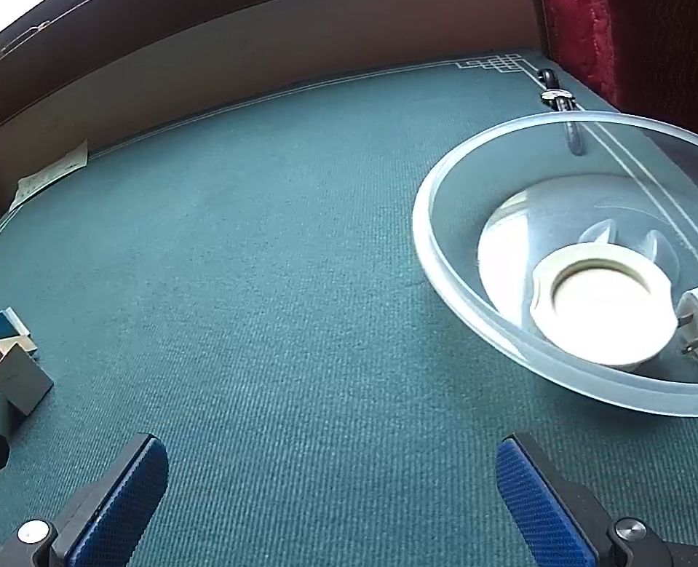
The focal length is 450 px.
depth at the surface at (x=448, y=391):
0.179 m
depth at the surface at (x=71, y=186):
0.514 m
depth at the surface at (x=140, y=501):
0.090 m
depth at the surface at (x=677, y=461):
0.127 m
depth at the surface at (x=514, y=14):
0.503 m
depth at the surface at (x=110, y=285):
0.302 m
